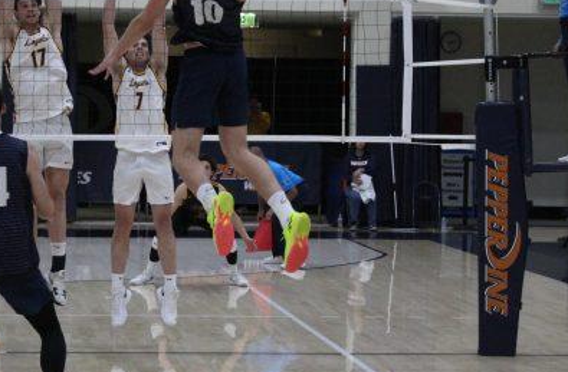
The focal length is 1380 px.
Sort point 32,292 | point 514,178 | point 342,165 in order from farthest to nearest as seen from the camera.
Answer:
point 342,165 → point 514,178 → point 32,292

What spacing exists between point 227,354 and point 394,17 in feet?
35.6

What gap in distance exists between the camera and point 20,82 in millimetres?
9194

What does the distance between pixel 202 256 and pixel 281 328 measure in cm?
482

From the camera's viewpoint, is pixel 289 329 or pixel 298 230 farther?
pixel 289 329

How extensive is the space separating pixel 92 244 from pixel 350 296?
514cm

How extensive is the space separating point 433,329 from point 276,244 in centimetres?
457

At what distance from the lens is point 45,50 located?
9.19 meters

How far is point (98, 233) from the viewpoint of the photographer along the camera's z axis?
17.7 metres

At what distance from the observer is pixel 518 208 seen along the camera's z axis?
27.6 feet

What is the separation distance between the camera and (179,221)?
672 inches

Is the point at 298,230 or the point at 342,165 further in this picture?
the point at 342,165

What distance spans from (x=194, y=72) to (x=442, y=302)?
5.06 metres

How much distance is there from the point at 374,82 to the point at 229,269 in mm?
6568

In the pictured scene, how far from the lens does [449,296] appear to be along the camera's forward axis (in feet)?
38.5

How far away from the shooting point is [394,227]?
18.9 m

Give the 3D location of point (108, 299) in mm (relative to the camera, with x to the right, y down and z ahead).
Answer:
(-1408, 913, 11010)

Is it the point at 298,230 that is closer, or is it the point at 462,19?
the point at 298,230

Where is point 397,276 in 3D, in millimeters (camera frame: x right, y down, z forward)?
(1068, 857, 13168)

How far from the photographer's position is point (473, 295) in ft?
39.0

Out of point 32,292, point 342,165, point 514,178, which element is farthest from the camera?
point 342,165

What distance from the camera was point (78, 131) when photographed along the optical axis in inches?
849

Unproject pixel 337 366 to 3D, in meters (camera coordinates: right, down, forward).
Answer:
(0.31, 1.07, 8.17)
